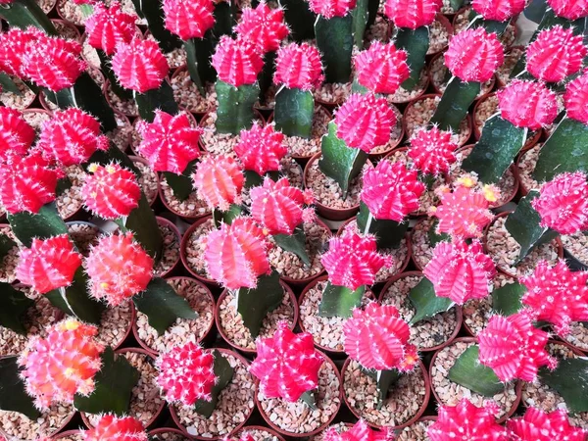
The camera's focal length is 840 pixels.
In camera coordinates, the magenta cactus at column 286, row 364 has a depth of 50.9 cm.
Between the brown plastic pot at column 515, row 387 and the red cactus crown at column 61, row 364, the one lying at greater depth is the brown plastic pot.
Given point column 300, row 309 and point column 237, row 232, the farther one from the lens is point column 300, row 309.
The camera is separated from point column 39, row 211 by 57.1 cm.
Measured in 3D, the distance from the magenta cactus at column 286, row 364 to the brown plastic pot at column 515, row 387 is 17.7 cm.
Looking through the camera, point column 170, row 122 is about 59.2 cm away.
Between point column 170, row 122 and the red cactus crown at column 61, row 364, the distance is 19.1 cm.
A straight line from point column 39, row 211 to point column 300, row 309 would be 19.7 cm long.
